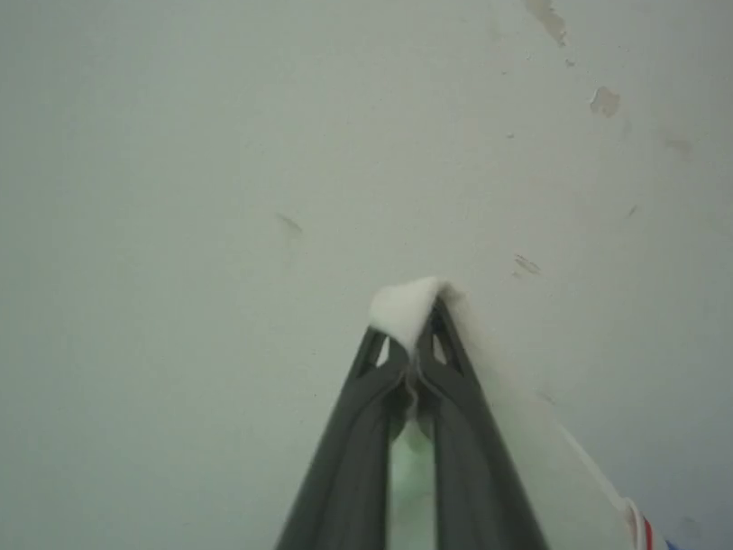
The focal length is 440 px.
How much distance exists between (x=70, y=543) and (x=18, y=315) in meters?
0.118

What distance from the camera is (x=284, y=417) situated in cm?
23.8

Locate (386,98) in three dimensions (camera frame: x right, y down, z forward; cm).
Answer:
(1.0, -9.5, 23.6)

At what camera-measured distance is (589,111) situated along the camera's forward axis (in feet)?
0.745

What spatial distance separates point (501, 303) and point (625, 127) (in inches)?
4.72

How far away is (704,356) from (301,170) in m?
0.239

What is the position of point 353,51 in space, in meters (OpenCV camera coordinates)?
(-0.008, -0.124, 0.241)

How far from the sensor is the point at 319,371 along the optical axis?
0.775ft

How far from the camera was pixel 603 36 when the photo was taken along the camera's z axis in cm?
22.6

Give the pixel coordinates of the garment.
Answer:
(404, 306)

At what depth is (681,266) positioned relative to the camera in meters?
0.224

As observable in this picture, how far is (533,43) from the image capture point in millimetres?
232

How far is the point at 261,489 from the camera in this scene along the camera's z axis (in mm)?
239

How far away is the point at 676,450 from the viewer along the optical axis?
225mm

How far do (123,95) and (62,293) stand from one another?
10.9 cm
